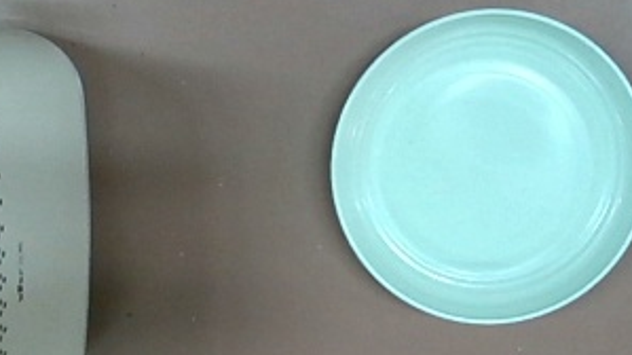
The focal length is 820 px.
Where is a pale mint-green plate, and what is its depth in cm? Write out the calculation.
Position in the image: (493, 142)
Edge pixels: (491, 11), (491, 322)
Apparent size = 322 - 11 = 311 px
Physical size ~ 19.8 cm
Distance = focal length * physical size / apparent size = 820 * 19.8 / 311 = 52.2 cm
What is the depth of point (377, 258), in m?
0.527
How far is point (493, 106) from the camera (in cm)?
52.0
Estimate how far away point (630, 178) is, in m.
0.515
